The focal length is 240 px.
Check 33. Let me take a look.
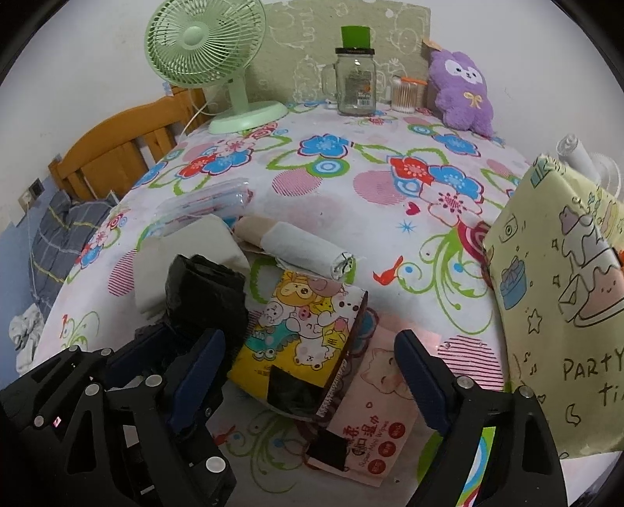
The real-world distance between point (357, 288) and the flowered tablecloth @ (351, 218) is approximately 8.9 cm.
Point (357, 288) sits 12.6 cm from the camera.
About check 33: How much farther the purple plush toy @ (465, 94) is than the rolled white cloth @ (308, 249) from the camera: 14.3 cm.
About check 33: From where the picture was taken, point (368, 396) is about 10.5 cm away.
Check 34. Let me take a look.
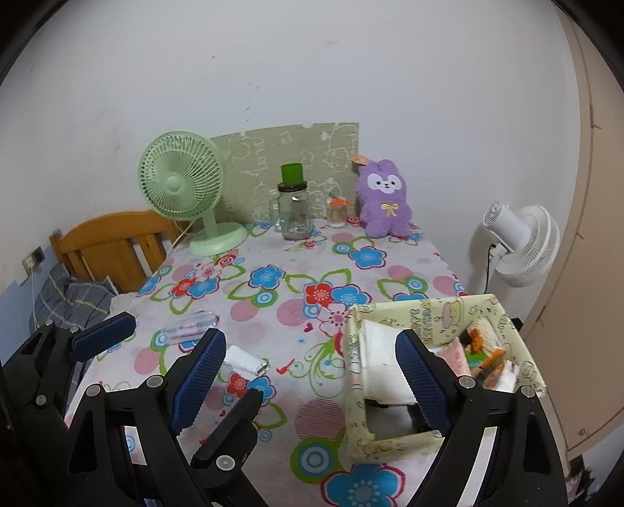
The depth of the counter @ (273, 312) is 39.7 cm.
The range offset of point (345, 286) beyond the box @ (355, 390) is 26.7 cm.
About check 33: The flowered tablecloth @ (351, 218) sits 19.8 cm from the camera.
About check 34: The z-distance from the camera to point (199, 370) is 8.3 cm.
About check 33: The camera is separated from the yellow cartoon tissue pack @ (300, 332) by 11.5 cm.
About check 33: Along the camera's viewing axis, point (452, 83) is 30.2 cm out.
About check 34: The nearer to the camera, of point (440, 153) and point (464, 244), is point (440, 153).
